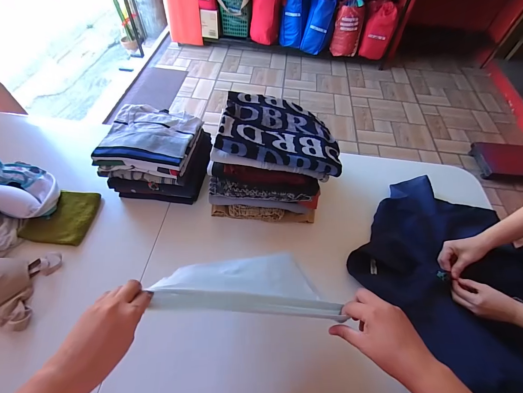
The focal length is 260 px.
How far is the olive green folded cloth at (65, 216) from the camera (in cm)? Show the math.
Edge pixels: (18, 235), (100, 195)
Real span ≈ 22.8 cm
Span in the image = √((100 - 18)² + (235 - 195)²) = 91 px
Depth = focal length × real span / span in the image = 260 × 22.8 / 91 = 65.1 cm
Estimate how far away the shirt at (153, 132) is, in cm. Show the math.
Edge pixels: (91, 156), (202, 123)
Real span ≈ 28.7 cm
Span in the image = √((202 - 91)² + (156 - 123)²) = 116 px
Depth = focal length × real span / span in the image = 260 × 28.7 / 116 = 64.3 cm
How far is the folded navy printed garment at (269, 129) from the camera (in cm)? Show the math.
Edge pixels: (219, 122), (339, 147)
Real span ≈ 28.7 cm
Span in the image = √((339 - 219)² + (147 - 122)²) = 123 px
Depth = focal length × real span / span in the image = 260 × 28.7 / 123 = 60.7 cm
